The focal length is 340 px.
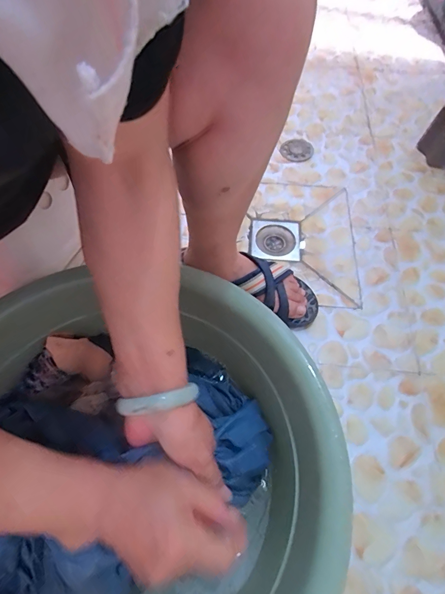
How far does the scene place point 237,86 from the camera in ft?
0.783

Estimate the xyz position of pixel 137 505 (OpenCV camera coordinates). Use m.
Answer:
(-0.067, 0.163, 0.268)

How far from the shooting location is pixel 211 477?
327 millimetres

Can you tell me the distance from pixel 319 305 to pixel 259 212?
247mm

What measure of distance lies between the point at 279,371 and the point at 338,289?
289 millimetres

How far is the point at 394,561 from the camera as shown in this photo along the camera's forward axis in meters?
0.422

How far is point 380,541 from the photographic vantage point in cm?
43.2

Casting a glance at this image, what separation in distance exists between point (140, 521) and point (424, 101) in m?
1.084

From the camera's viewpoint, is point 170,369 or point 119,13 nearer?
point 119,13

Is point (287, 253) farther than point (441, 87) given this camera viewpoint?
No

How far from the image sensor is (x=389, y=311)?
0.597 metres

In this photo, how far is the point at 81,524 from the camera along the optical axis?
273 millimetres

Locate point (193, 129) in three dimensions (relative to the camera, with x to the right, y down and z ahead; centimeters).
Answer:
(-2.3, -13.1, 26.9)

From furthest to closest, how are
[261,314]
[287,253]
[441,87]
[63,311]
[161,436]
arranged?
[441,87]
[287,253]
[63,311]
[261,314]
[161,436]

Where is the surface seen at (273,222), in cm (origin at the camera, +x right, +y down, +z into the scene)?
(10.7, -15.4, 71.3)

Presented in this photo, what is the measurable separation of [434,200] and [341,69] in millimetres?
511

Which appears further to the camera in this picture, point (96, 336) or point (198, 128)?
point (96, 336)

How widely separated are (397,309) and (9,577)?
0.628m

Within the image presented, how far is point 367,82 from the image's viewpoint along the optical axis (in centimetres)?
92.5

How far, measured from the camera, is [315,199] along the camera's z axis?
733 mm

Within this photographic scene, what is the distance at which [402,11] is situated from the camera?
1091 millimetres

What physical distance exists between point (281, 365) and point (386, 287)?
33.6 centimetres

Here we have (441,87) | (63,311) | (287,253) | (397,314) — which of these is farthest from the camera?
(441,87)
